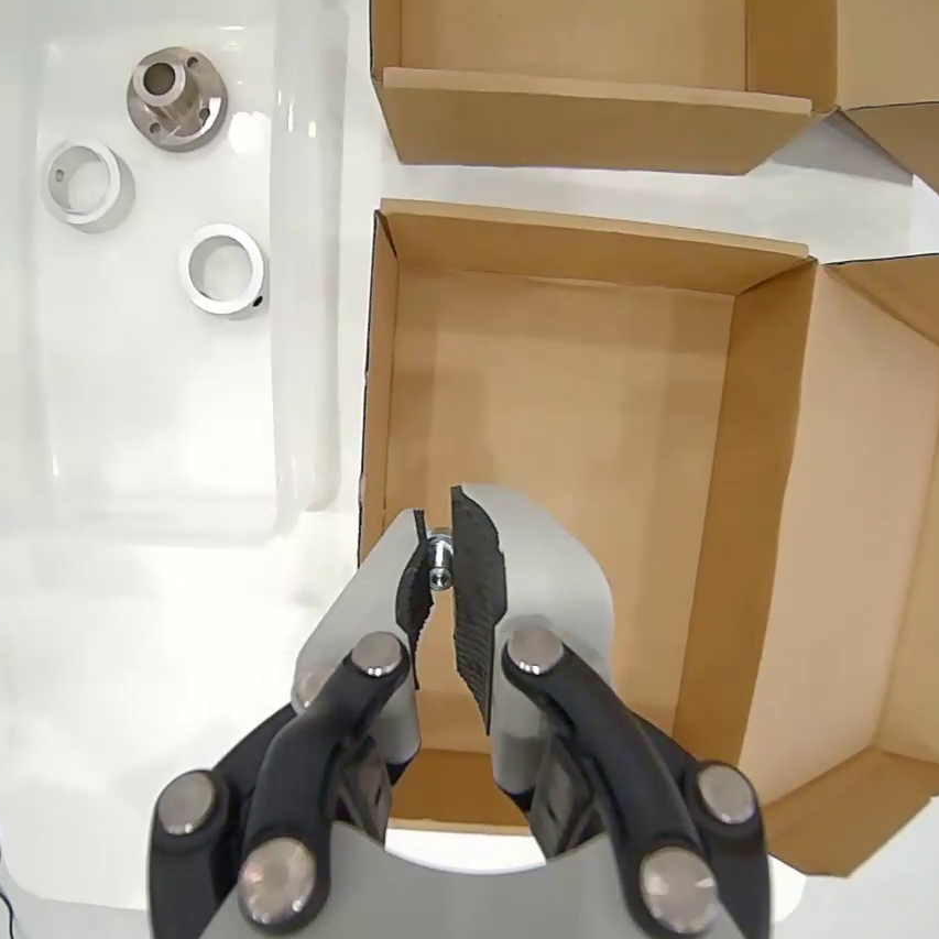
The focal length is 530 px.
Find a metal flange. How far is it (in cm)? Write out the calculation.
Position in the image: (179, 93)
Edges: (177, 47), (177, 152)
Size in the image = 152 - 47 = 105 px
Real size ≈ 5.3 cm
Depth = focal length × real size / size in the image = 530 × 5.3 / 105 = 26.8 cm
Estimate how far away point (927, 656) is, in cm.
38.2
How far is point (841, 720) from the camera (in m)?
0.365
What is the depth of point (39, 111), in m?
0.289
